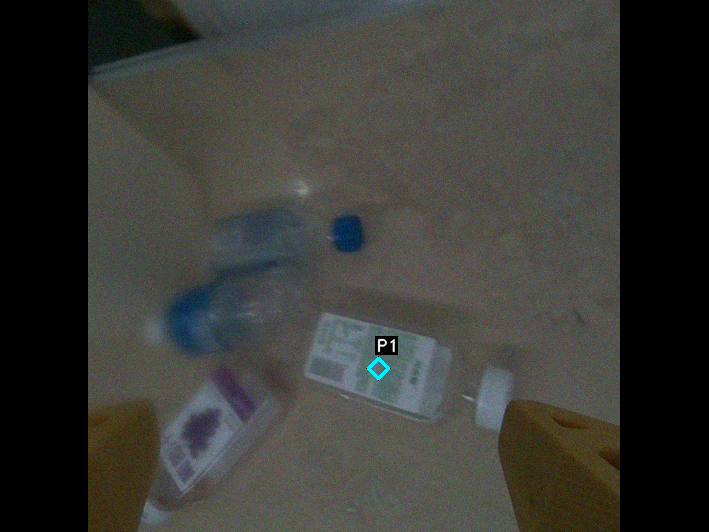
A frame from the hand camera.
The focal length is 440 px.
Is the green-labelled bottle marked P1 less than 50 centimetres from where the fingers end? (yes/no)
Yes.
